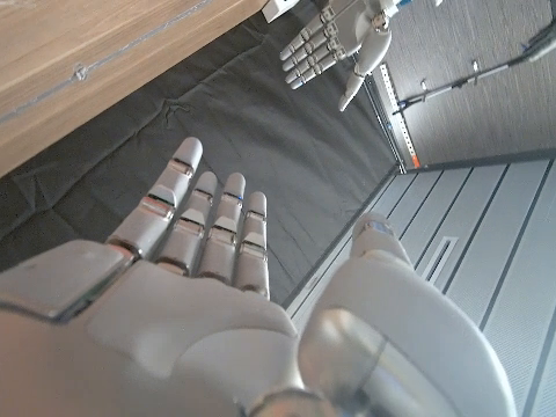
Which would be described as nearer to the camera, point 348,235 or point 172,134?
point 172,134

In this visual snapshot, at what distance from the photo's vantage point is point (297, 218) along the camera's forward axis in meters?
1.022

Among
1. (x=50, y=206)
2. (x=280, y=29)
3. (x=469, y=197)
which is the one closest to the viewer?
(x=50, y=206)

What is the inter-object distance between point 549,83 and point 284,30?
5.393 ft

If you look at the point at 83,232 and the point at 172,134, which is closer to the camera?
the point at 83,232

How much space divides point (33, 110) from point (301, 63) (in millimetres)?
479

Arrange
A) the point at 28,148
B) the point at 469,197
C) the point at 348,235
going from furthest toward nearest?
the point at 469,197 > the point at 348,235 > the point at 28,148

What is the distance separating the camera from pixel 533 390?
3.564 ft

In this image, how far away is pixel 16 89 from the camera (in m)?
0.307

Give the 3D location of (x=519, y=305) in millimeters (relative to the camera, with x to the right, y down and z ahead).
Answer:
(1100, 417, 1329)

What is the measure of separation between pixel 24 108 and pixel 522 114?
2.418 meters

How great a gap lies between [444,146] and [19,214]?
101.81 inches

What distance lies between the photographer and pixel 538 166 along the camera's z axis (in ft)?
6.204

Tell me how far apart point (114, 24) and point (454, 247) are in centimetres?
196.4

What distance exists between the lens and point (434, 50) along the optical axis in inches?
73.50

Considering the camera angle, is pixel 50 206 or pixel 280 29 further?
pixel 280 29

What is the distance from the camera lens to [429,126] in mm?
2203

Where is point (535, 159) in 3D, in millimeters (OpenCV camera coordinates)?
(1667, -292, 1934)

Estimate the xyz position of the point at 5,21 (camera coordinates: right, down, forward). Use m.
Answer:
(-0.255, -0.162, 0.215)

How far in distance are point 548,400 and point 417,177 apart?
1.665m

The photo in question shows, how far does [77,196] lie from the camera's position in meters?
0.601

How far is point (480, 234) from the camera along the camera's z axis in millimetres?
1710

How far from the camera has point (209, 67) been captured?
2.588ft
